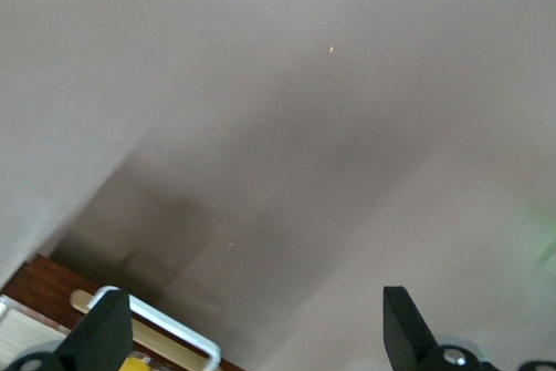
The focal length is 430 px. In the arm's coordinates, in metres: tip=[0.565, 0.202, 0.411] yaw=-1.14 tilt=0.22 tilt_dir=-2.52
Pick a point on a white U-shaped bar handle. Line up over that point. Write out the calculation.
White U-shaped bar handle: at (139, 307)
Spot straight below the gripper: (260, 82)
Gap right in the image ~ -0.142 m
Gap up in the image ~ -0.223 m
Image right, in the arm's axes = (cos(yaw), sin(yaw)) = (cos(-1.14), sin(-1.14)) = (0.418, -0.909)
Image up, in the arm's axes = (-sin(yaw), cos(yaw)) = (0.909, 0.418)
Move = gap right * image right + gap up * image up = -0.142 * (0.418, -0.909) + (-0.223) * (0.909, 0.418) = (-0.262, 0.036) m
Target = tip + move = (0.565, 0.202) + (-0.262, 0.036) = (0.303, 0.238) m
Distance to move = sqrt((-0.262)**2 + 0.036**2) = 0.264 m
Lined up to begin with (within 0.02 m)? 0.264 >= 0.02, so no
